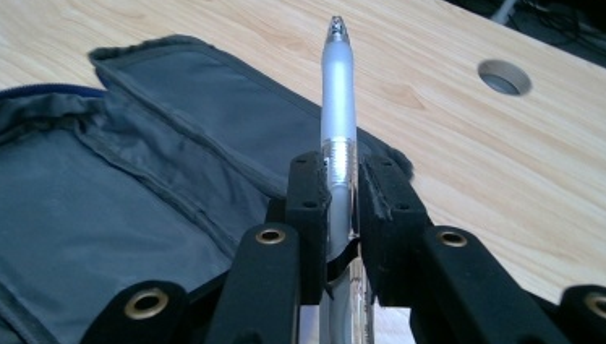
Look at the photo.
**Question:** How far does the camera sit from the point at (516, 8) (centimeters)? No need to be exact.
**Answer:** About 158 centimeters.

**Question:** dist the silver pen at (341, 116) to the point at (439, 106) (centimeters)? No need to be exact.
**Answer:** About 21 centimeters.

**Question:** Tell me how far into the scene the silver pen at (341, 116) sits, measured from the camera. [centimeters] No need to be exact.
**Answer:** About 11 centimeters.

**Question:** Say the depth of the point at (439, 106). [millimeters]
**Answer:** About 286 millimeters.

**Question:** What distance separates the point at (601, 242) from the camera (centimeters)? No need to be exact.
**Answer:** About 23 centimeters.

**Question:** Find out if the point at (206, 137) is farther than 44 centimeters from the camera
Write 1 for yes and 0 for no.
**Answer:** 0

